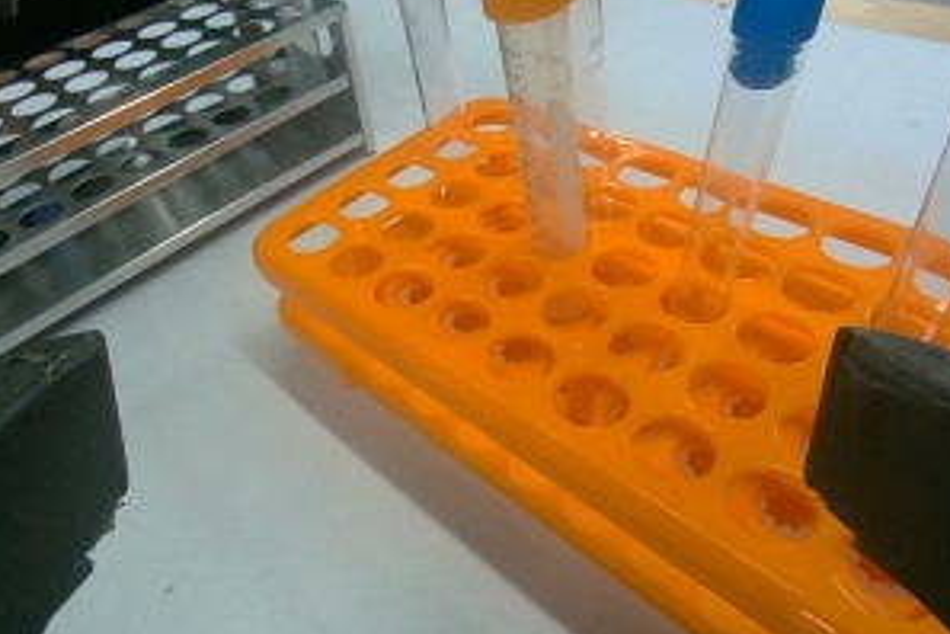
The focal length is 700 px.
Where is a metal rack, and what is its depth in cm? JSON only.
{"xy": [27, 168], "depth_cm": 25.1}
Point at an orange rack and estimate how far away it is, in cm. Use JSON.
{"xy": [631, 392], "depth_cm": 16.6}
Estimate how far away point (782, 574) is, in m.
0.131
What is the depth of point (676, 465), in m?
0.154
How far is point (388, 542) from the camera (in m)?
0.202
